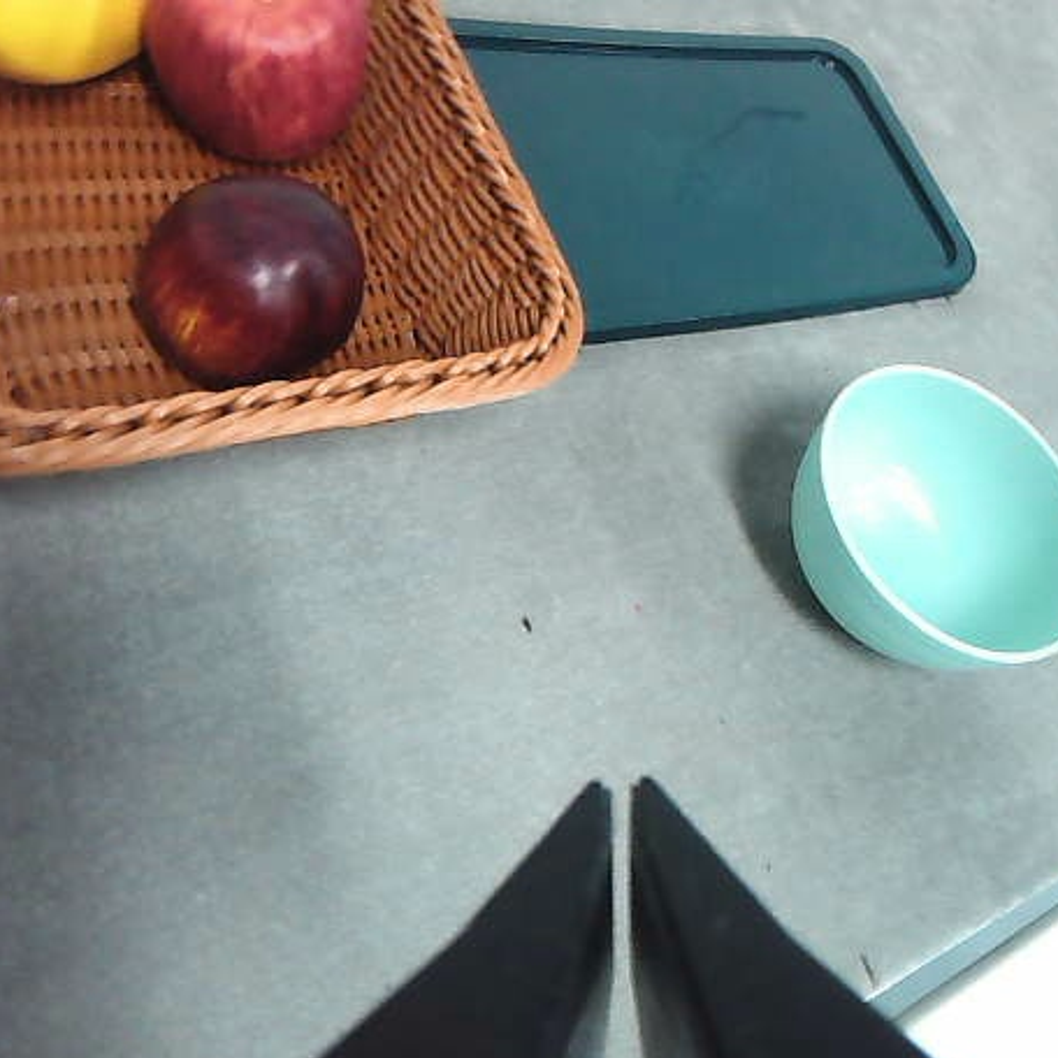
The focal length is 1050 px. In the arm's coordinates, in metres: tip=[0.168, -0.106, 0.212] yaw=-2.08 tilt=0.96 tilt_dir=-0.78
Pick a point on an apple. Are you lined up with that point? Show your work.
Apple: pixel (261, 70)
Spot straight below the gripper: (365, 1037)
Error right in the image ≈ -0.076 m
Error up in the image ≈ 0.260 m
Image right, in the arm's axes = (cos(yaw), sin(yaw)) = (cos(-2.08), sin(-2.08)) = (-0.487, -0.873)
Image up, in the arm's axes = (-sin(yaw), cos(yaw)) = (0.873, -0.487)
Move = error right × image right + error up × image up = -0.076 × (-0.487, -0.873) + 0.260 × (0.873, -0.487) = (0.264, -0.060) m
Target = tip + move = (0.168, -0.106) + (0.264, -0.060) = (0.432, -0.166) m
Distance to move = √(0.264² + (-0.060)²) = 0.271 m
Lined up (within 0.02 m)? 0.271 ≥ 0.02, so no
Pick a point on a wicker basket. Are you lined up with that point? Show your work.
Wicker basket: pixel (472, 233)
Spot straight below the gripper: (365, 1037)
Error right in the image ≈ -0.003 m
Error up in the image ≈ 0.242 m
Image right, in the arm's axes = (cos(yaw), sin(yaw)) = (cos(-2.08), sin(-2.08)) = (-0.487, -0.873)
Image up, in the arm's axes = (-sin(yaw), cos(yaw)) = (0.873, -0.487)
Move = error right × image right + error up × image up = -0.003 × (-0.487, -0.873) + 0.242 × (0.873, -0.487) = (0.213, -0.115) m
Target = tip + move = (0.168, -0.106) + (0.213, -0.115) = (0.381, -0.221) m
Distance to move = √(0.213² + (-0.115)²) = 0.242 m
Lined up (within 0.02 m)? 0.242 ≥ 0.02, so no
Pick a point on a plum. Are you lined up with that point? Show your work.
Plum: pixel (251, 279)
Spot straight below the gripper: (365, 1037)
Error right in the image ≈ -0.065 m
Error up in the image ≈ 0.180 m
Image right, in the arm's axes = (cos(yaw), sin(yaw)) = (cos(-2.08), sin(-2.08)) = (-0.487, -0.873)
Image up, in the arm's axes = (-sin(yaw), cos(yaw)) = (0.873, -0.487)
Move = error right × image right + error up × image up = -0.065 × (-0.487, -0.873) + 0.180 × (0.873, -0.487) = (0.189, -0.031) m
Target = tip + move = (0.168, -0.106) + (0.189, -0.031) = (0.357, -0.137) m
Distance to move = √(0.189² + (-0.031)²) = 0.192 m
Lined up (within 0.02 m)? 0.192 ≥ 0.02, so no
